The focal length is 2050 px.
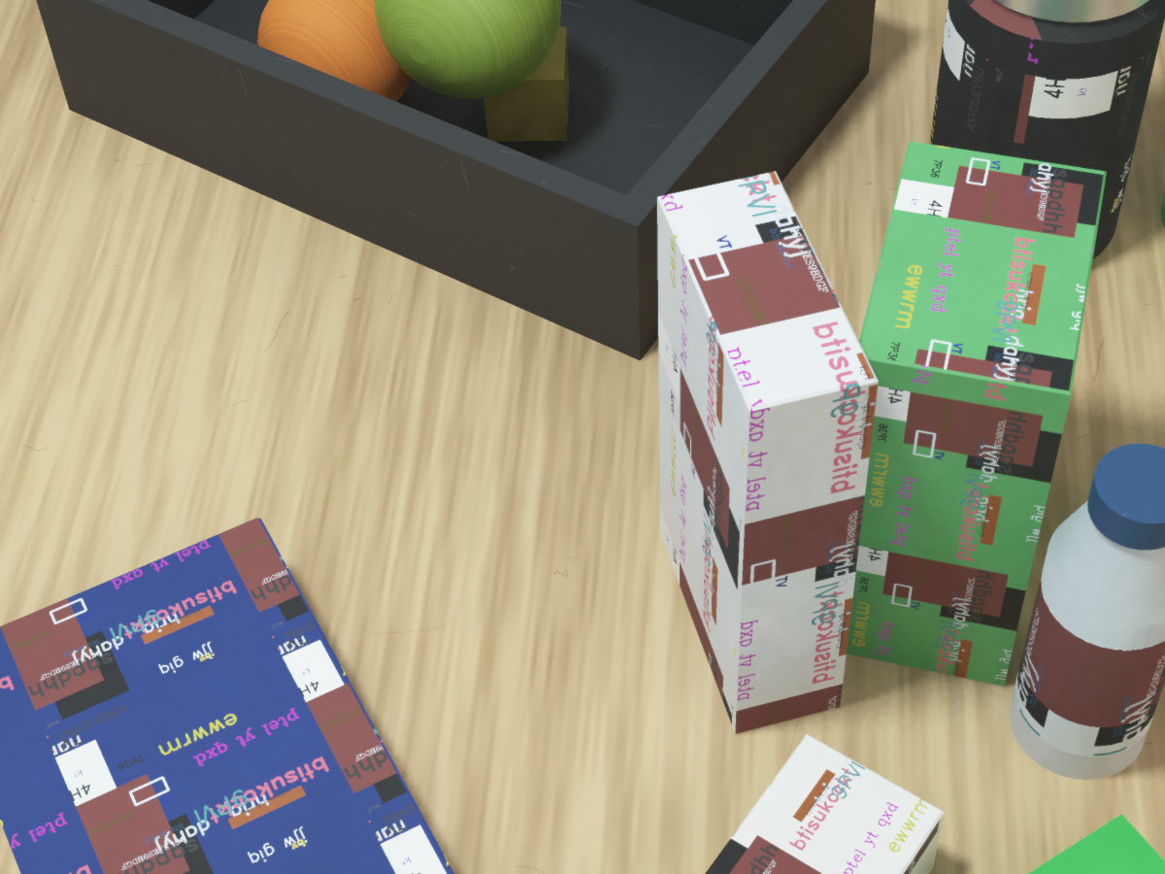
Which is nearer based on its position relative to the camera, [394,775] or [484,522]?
[394,775]

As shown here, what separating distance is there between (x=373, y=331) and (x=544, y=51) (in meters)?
0.13

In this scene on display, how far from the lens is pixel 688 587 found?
28.69 inches

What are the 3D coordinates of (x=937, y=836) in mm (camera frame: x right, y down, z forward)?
(113, 127, 652)

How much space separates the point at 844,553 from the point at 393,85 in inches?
13.47

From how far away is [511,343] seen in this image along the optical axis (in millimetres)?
826

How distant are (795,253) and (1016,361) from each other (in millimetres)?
72

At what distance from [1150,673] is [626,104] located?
0.38m

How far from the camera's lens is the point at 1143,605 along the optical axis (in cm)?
61.6

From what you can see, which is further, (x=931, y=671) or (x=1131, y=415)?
(x=1131, y=415)

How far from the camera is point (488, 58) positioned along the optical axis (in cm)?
81.8

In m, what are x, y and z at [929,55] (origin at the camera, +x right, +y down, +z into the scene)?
(0.157, -0.172, 0.928)

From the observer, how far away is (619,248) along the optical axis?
774mm

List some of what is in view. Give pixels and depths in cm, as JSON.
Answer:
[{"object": "box", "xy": [759, 446], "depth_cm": 58.6}]

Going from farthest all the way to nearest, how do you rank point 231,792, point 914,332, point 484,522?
point 484,522 → point 231,792 → point 914,332

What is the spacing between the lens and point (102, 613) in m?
0.71

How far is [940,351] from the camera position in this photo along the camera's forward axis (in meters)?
0.61

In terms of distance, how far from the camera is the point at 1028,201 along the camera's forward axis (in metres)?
0.64
